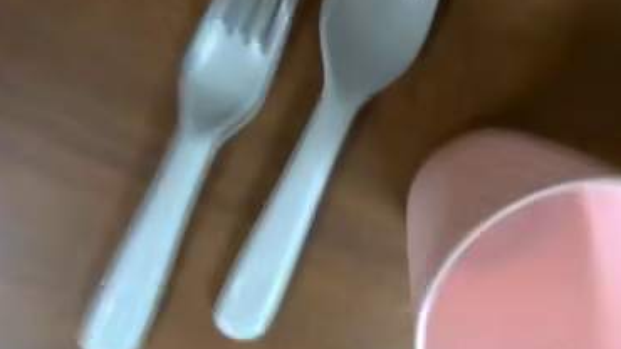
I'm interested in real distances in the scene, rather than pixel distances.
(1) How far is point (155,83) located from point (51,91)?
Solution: 3.6 centimetres.
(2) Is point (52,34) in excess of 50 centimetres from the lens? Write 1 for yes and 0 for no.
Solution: 0
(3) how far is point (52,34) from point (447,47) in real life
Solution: 13.3 centimetres.
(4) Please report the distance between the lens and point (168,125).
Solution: 20.2 centimetres.
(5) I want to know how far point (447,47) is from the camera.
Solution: 19.0 centimetres.
